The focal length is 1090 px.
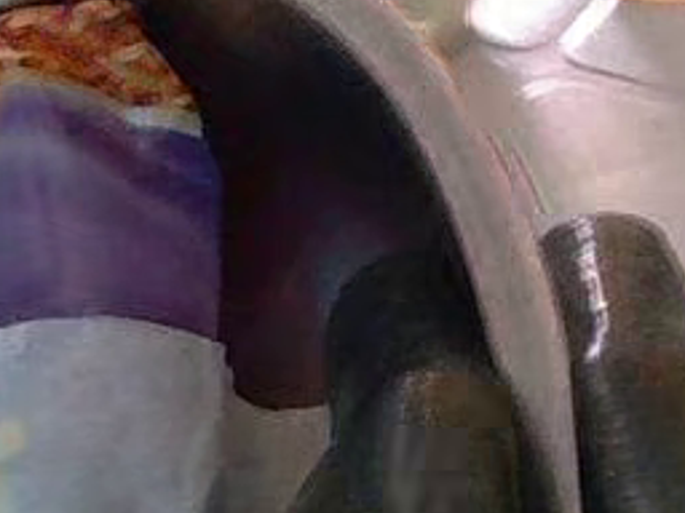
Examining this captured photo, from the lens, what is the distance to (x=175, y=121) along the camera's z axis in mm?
128

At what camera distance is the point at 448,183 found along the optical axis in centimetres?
8.5

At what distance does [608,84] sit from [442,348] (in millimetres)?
184

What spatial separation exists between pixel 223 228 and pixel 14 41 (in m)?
0.04

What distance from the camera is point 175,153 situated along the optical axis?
0.12 meters

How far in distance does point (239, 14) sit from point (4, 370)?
4.6cm

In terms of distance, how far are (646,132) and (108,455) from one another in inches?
6.52

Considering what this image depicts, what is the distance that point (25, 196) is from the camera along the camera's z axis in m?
0.11

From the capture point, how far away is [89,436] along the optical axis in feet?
0.32

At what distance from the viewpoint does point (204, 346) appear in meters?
0.11

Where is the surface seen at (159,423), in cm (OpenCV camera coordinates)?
(-1.6, 1.5, 9.9)

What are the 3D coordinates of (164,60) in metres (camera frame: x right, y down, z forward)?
(-0.021, -0.024, 0.133)

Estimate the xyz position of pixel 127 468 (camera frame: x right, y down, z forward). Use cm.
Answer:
(-1.8, 1.8, 9.5)

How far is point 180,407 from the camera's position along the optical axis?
10.1cm

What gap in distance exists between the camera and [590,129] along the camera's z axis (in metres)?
0.24

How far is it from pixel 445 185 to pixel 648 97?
0.545ft

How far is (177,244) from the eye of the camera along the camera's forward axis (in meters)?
0.12

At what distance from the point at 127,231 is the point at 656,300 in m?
0.06
